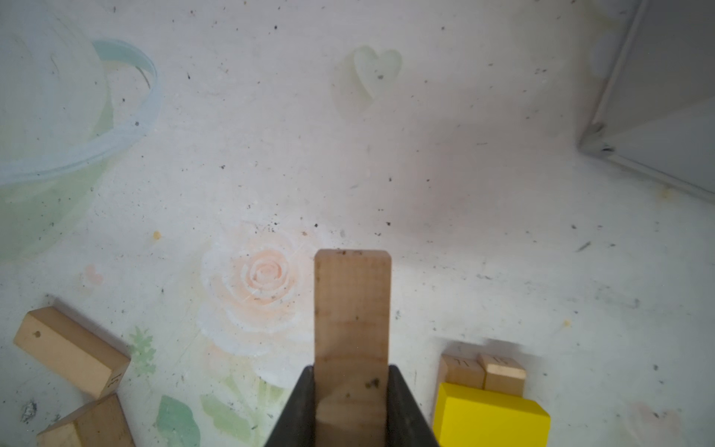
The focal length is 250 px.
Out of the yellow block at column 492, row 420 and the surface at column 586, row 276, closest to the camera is the yellow block at column 492, row 420.
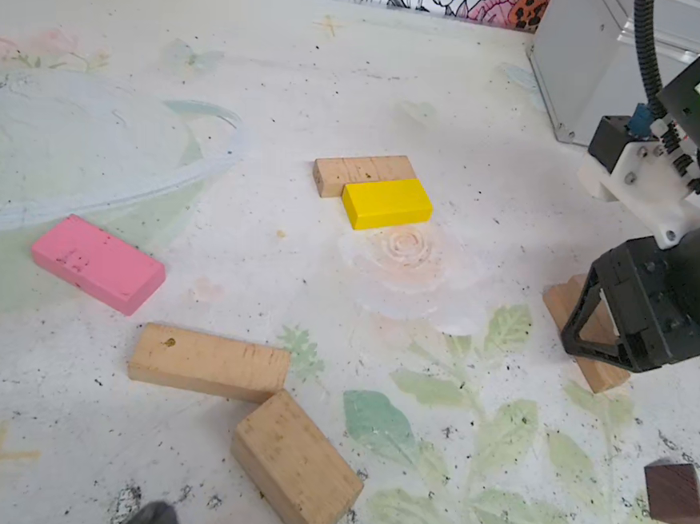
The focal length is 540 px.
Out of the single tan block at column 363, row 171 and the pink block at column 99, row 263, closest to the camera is the pink block.
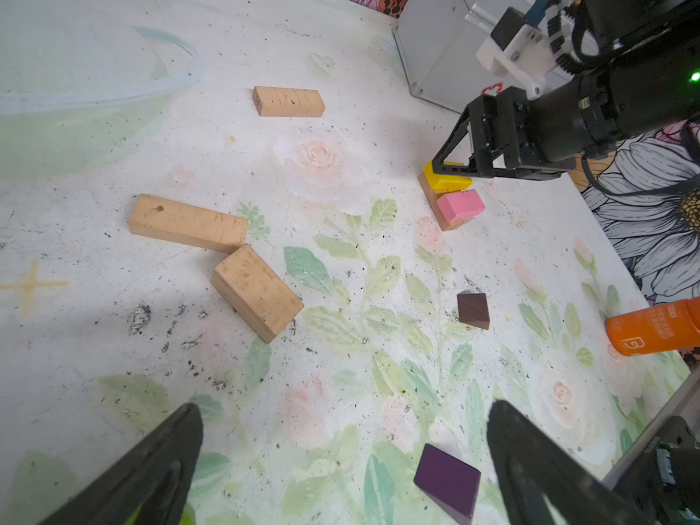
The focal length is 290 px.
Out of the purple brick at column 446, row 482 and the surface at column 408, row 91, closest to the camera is the purple brick at column 446, row 482.
